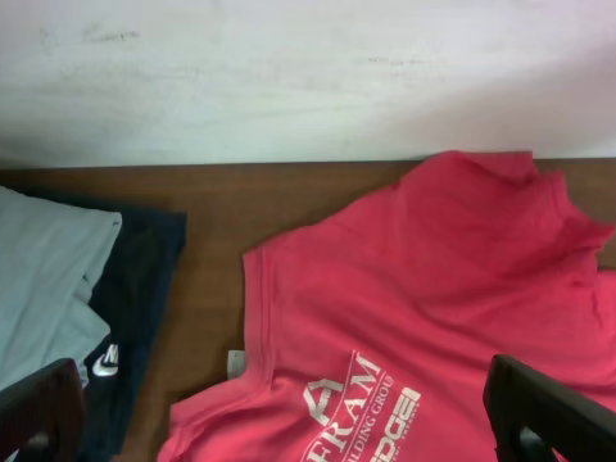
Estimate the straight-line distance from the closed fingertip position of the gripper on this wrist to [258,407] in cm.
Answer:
28.3

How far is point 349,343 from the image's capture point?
37.7 cm

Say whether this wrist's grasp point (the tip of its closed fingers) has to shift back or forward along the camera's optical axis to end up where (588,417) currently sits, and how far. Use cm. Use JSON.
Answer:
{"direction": "back", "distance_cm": 2.7}

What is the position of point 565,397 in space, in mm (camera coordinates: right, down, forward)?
(45, 29, 74)

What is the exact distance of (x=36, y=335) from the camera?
0.28m

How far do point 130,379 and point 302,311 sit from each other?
0.511ft

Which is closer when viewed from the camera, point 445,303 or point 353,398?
point 353,398

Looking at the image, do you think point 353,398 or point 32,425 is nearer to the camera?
point 32,425

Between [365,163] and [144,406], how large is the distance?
12.38 inches

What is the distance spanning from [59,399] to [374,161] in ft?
1.32

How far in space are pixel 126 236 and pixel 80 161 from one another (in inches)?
5.04

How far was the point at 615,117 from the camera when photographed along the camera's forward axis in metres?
0.40

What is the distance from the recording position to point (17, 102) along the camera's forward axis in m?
0.32

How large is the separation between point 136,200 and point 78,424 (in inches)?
13.75

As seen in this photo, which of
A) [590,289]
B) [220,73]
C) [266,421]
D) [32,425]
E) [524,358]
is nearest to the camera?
[32,425]

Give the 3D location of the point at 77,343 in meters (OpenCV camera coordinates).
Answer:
(-0.164, 0.080, 0.286)

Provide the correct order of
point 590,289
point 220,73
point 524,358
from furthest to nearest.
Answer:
point 590,289, point 524,358, point 220,73

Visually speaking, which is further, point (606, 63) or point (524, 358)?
point (524, 358)

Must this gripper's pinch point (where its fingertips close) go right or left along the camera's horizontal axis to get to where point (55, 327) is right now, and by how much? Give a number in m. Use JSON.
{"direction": "left", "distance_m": 0.171}

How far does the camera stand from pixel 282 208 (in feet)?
1.38

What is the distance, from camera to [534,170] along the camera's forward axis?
1.485ft

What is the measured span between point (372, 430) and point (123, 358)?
8.47 inches

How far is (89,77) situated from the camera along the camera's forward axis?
299 mm

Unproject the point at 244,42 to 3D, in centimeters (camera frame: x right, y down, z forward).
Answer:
(-4.3, -12.7, 27.9)

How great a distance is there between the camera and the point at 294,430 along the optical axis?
13.64 inches

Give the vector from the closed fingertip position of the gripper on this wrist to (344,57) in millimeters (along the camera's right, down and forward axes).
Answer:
(32, -158, 204)

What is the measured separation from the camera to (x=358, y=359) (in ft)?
1.22
